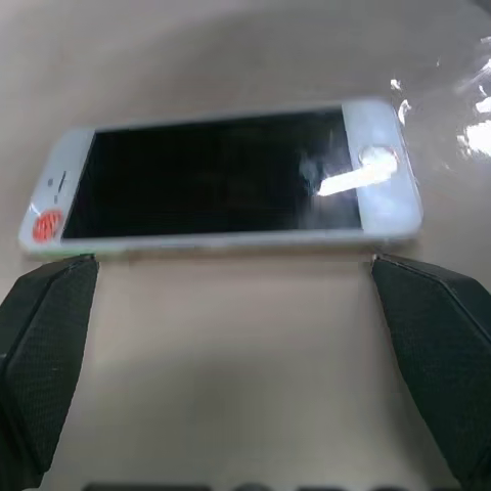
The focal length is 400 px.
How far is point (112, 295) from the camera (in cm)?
11.0
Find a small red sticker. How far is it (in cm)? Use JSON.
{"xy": [47, 224], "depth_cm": 12.6}
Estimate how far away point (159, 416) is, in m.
0.089
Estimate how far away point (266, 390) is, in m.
0.089
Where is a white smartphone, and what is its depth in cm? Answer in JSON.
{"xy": [320, 174], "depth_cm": 11.5}
